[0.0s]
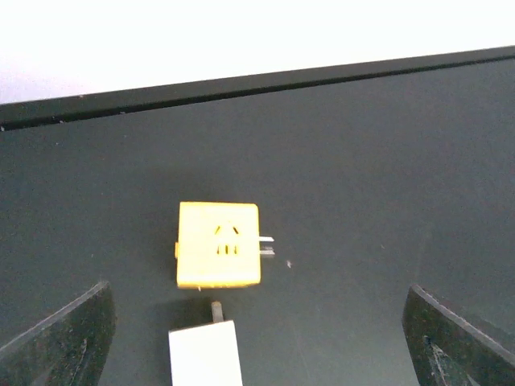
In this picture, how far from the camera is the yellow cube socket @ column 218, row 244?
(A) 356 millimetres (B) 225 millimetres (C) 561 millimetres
(B) 225 millimetres
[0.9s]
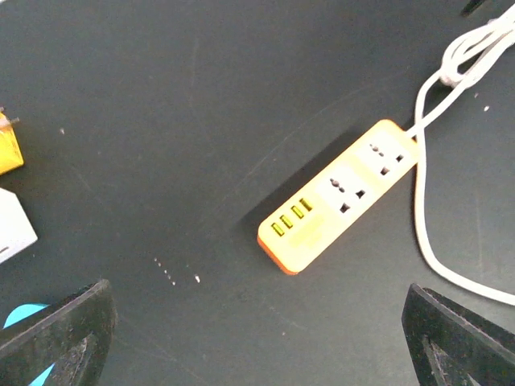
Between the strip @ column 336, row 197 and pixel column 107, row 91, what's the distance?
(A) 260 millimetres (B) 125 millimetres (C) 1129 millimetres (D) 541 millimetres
(A) 260 millimetres
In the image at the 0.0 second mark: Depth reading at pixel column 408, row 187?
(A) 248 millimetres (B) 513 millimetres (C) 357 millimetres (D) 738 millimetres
(C) 357 millimetres
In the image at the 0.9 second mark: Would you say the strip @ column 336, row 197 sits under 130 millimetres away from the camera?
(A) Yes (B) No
(B) No
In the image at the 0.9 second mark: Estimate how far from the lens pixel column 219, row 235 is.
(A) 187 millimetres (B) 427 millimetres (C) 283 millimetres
(C) 283 millimetres
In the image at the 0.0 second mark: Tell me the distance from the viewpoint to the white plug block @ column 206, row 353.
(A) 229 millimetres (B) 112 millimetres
(A) 229 millimetres
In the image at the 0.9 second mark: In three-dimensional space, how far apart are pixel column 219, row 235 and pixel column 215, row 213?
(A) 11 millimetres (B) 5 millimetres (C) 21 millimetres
(C) 21 millimetres
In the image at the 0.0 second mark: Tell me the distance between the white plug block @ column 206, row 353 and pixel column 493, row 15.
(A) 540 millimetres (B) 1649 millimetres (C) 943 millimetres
(A) 540 millimetres
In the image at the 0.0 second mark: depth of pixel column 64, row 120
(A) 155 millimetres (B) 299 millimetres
(B) 299 millimetres
